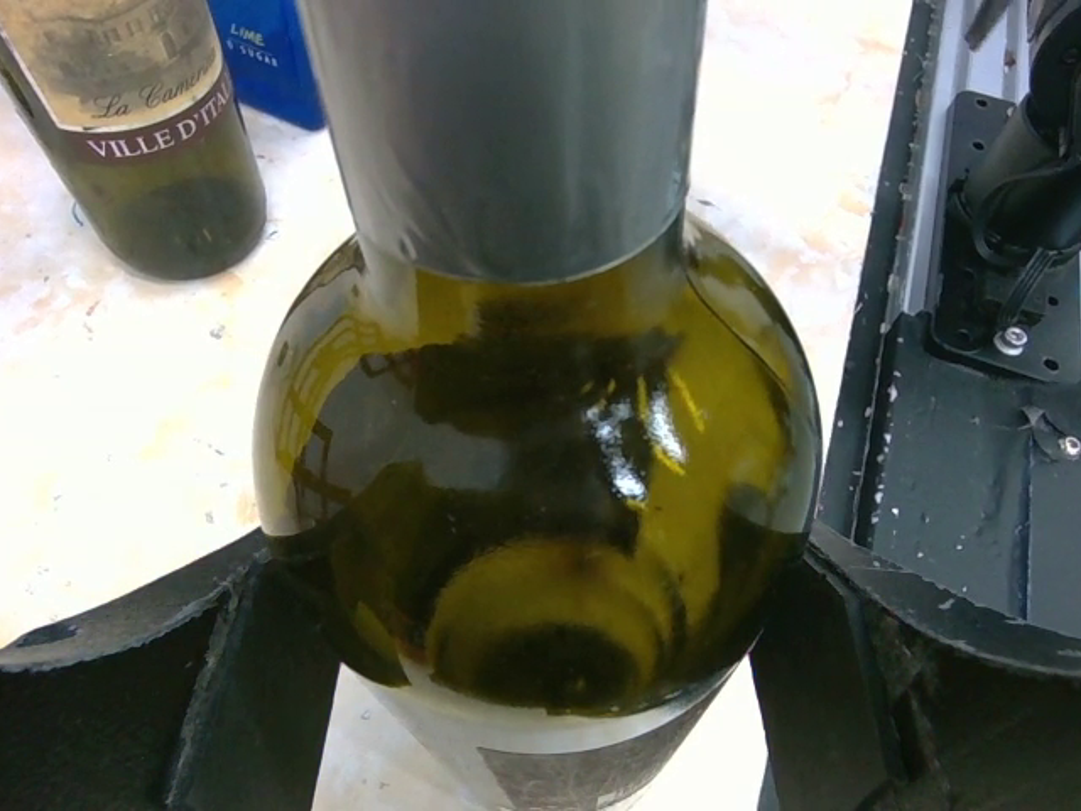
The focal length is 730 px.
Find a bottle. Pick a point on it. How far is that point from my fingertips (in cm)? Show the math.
Where the fingertips would meet: at (545, 500), depth ≈ 14.9 cm
Bottle: at (108, 66), depth ≈ 23.2 cm
Forward = object depth − fingertip depth = 23.2 − 14.9 = 8.3 cm
Right of the fingertips ≈ -14.0 cm
Down from the fingertips ≈ -12.8 cm
Total distance = √(forward² + right² + down²) = √(8.3² + (-14.0)² + (-12.8)²) = 20.7 cm
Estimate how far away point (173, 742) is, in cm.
7.1
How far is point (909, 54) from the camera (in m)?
0.465
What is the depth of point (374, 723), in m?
0.245
